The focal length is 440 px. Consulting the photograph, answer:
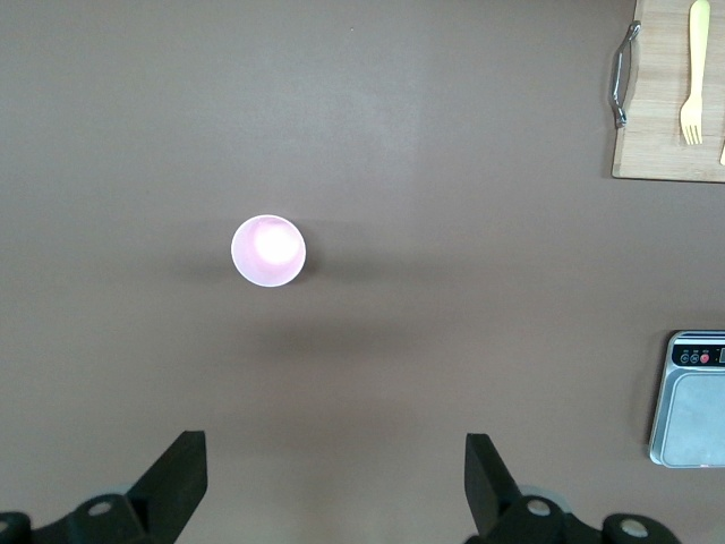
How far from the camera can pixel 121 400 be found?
56.3 cm

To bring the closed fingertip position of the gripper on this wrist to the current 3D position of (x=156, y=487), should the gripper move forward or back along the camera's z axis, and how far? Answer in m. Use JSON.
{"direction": "back", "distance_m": 0.049}

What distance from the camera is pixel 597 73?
0.521 meters

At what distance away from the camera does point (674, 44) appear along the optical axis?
0.513 meters

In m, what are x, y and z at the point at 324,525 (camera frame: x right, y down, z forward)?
(-0.059, 0.356, 0.626)

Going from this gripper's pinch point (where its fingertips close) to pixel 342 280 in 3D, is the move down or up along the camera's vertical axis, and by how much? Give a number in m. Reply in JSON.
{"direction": "up", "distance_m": 0.058}

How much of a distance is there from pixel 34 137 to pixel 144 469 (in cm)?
43.3

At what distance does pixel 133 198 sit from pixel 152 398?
0.255m

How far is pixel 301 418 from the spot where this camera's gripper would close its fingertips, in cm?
44.8

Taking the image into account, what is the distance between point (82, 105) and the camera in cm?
48.6

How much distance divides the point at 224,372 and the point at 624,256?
544 mm

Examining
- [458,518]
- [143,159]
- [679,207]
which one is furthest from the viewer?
[458,518]

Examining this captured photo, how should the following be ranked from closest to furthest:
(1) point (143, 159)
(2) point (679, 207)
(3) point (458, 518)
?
(1) point (143, 159) < (2) point (679, 207) < (3) point (458, 518)

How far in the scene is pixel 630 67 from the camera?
51.8 centimetres

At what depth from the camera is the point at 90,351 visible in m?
0.546

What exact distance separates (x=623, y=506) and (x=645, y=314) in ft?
0.995

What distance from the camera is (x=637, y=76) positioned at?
1.701ft

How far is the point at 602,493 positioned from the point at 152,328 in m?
0.681

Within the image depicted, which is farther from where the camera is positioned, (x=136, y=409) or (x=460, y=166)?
(x=136, y=409)

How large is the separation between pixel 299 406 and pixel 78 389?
0.281m

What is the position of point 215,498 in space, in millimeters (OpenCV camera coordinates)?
(-208, 306, 603)

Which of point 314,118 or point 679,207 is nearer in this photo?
point 314,118

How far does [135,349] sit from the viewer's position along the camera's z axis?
1.804 ft

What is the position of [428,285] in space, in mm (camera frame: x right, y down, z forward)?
(80, 10, 562)

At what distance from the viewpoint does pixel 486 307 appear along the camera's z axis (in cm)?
57.4

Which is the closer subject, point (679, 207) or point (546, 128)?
point (546, 128)

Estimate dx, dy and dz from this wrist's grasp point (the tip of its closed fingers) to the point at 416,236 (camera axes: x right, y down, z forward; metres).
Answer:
(0.073, -0.113, 0.383)
